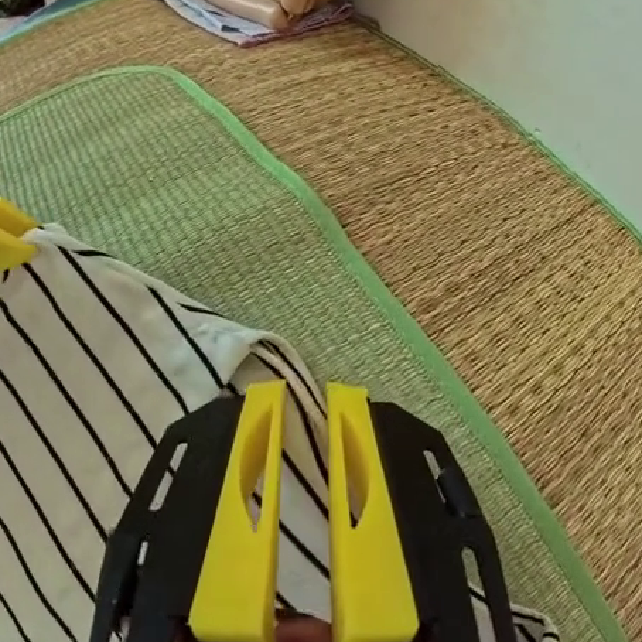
Prompt: In this picture, how far from the camera is point (119, 478)? Use metres. Tell me briefly.
Response: Point (119, 478) sits 0.162 m from the camera.

Prompt: please estimate depth for point (625, 301)
Use metres. Tell me briefly.
Response: Point (625, 301) is at a depth of 0.265 m.

Prompt: In this picture, how far from the camera is point (248, 214)? Use metres. Tell me briefly.
Response: The distance between the lens and point (248, 214) is 0.254 m.

Prompt: What is the depth value of point (337, 364)? Use metres. Answer in a sentence.
Response: The distance between the camera and point (337, 364) comes out to 0.210 m.

Prompt: What's the z-distance of point (320, 334) from the camera? Use metres. Tell me briefly.
Response: Point (320, 334) has a depth from the camera of 0.219 m.

Prompt: Tell me which of point (382, 68) and point (65, 570) sits nearer to the lens. Answer in a sentence.
Response: Looking at point (382, 68) and point (65, 570), the camera sits closer to point (65, 570).

Prompt: Estimate how far point (337, 364) lies from point (320, 334) in the physical scene. Use metres. Tell me briefly.
Response: distance from point (320, 334) to point (337, 364) is roughly 0.020 m

